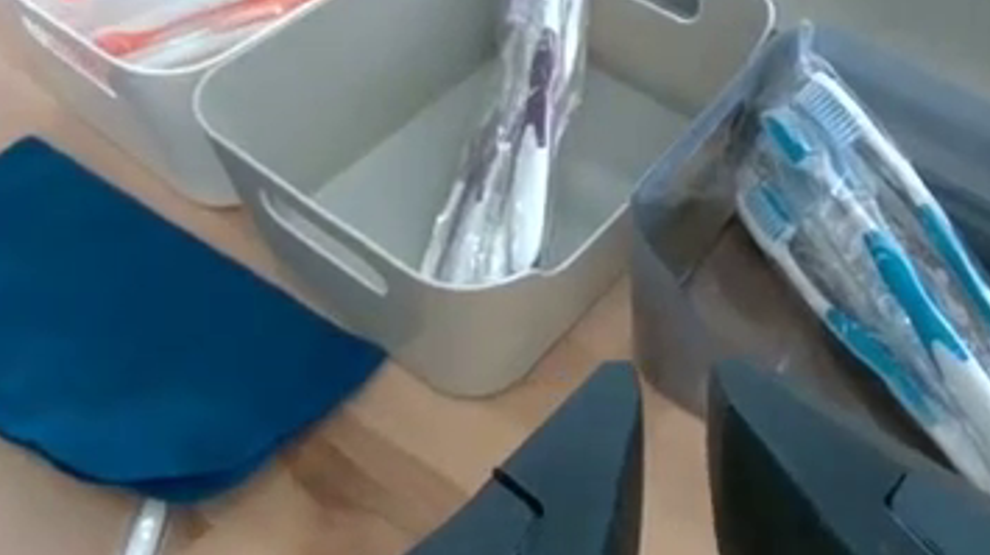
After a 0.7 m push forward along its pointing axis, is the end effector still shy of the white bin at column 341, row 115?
no
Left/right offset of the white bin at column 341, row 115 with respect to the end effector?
0.120 m to the left
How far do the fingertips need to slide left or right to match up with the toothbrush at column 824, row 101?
0.072 m to the right
